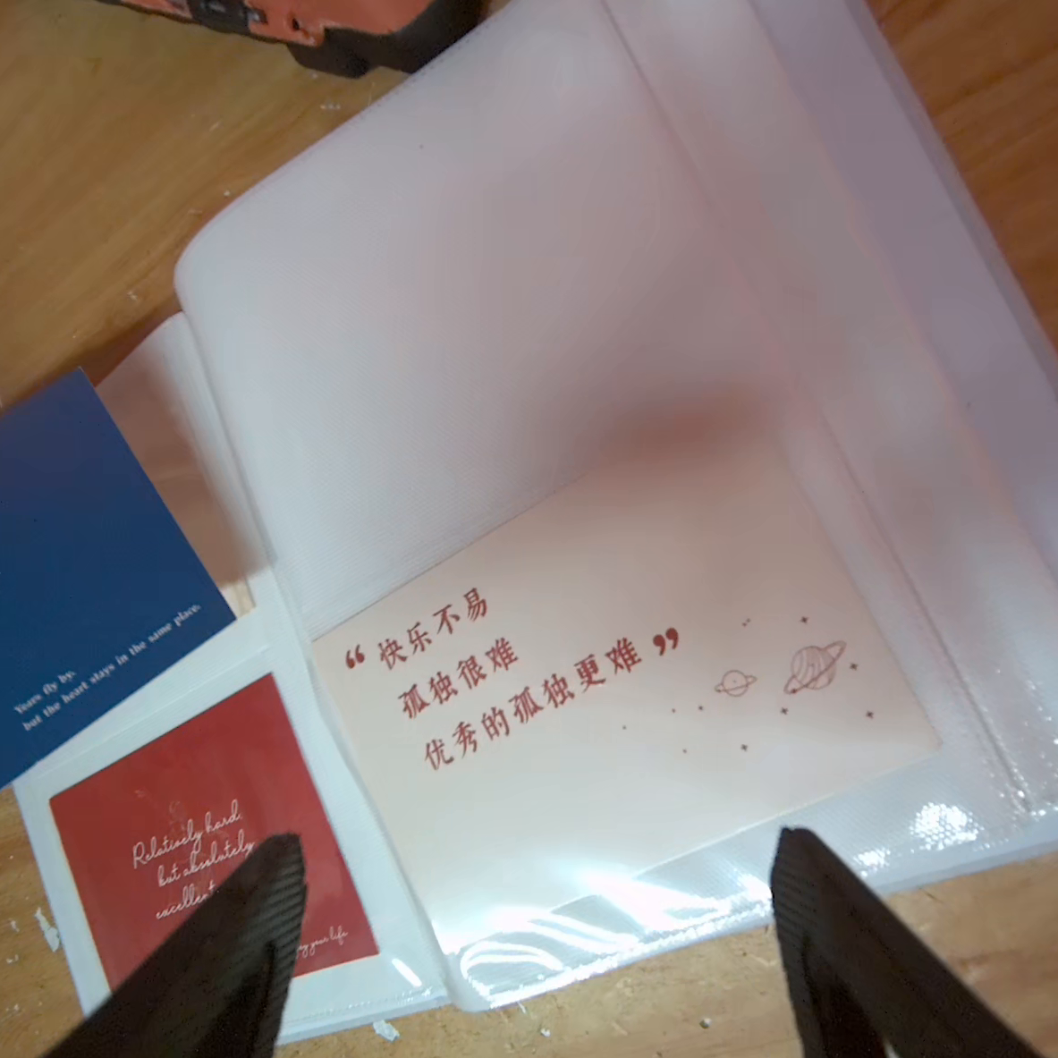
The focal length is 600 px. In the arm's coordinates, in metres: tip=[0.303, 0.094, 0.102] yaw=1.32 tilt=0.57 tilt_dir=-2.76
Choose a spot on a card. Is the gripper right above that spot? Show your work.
Card: pixel (8, 590)
Where the gripper would land: (643, 723)
Gap right in the picture ~ -0.203 m
Gap up in the picture ~ 0.030 m
Picture right, in the arm's axes = (cos(yaw), sin(yaw)) = (cos(1.32), sin(1.32)) = (0.248, 0.969)
Picture up, in the arm's axes = (-sin(yaw), cos(yaw)) = (-0.969, 0.248)
Move = gap right * picture right + gap up * picture up = -0.203 * (0.248, 0.969) + 0.030 * (-0.969, 0.248) = (-0.079, -0.189) m
Goal = tip + move = (0.303, 0.094) + (-0.079, -0.189) = (0.224, -0.095) m
Distance to move = sqrt((-0.079)**2 + (-0.189)**2) = 0.205 m
Lined up (within 0.02 m)? 0.205 >= 0.02, so no
